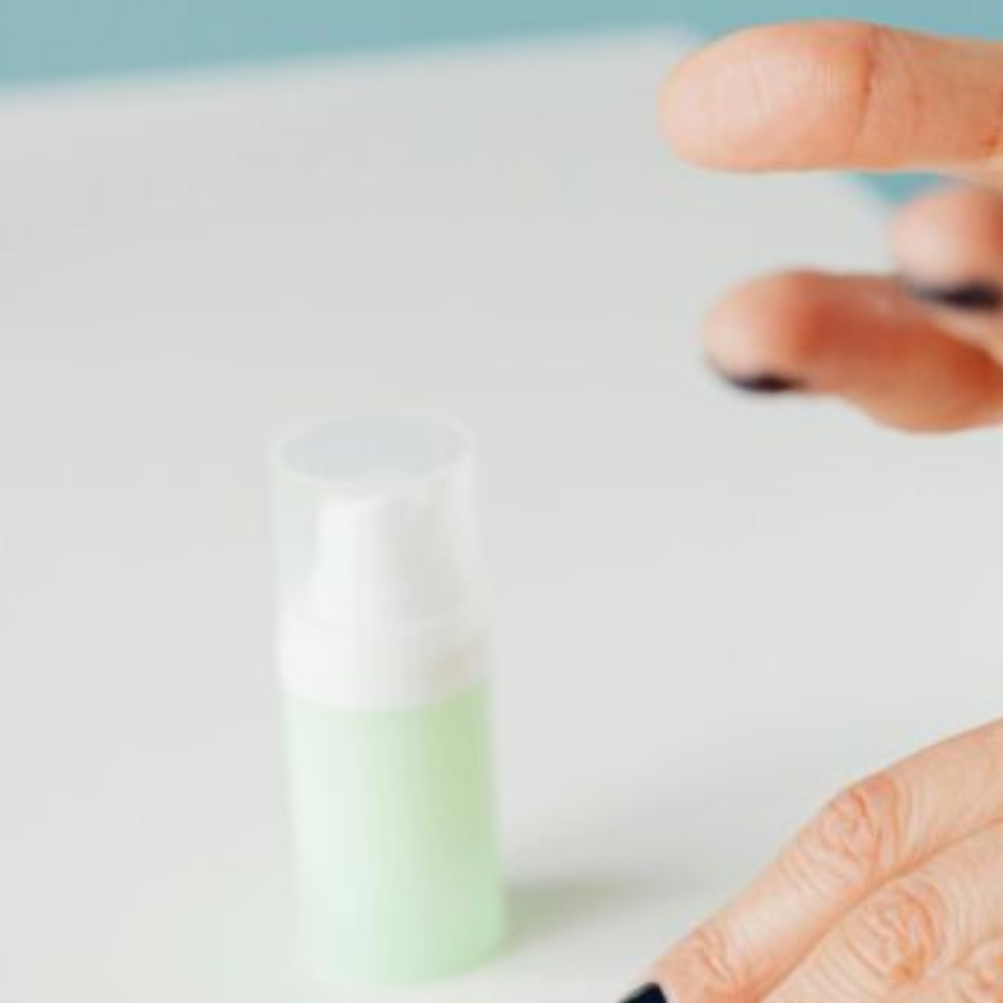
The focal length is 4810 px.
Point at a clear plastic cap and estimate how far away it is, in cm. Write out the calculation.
Pixel: (379, 558)
Endpoints: (373, 412), (385, 702)
Span in pixels = √((385 - 373)² + (702 - 412)²) = 290 px
True span ≈ 4.2 cm
Distance from the camera = focal length × true span / span in pixels = 4810 × 4.2 / 290 = 69.7 cm
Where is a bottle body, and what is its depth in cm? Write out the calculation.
Pixel: (394, 834)
Endpoints: (385, 708), (409, 981)
Span in pixels = √((409 - 385)² + (981 - 708)²) = 274 px
True span ≈ 4.0 cm
Distance from the camera = focal length × true span / span in pixels = 4810 × 4.0 / 274 = 70.2 cm
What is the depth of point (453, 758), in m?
0.70
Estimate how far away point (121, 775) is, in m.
0.76
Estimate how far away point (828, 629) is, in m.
0.82
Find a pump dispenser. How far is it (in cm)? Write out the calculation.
Pixel: (388, 696)
Endpoints: (370, 420), (406, 978)
Span in pixels = √((406 - 370)² + (978 - 420)²) = 559 px
True span ≈ 8.1 cm
Distance from the camera = focal length × true span / span in pixels = 4810 × 8.1 / 559 = 69.7 cm
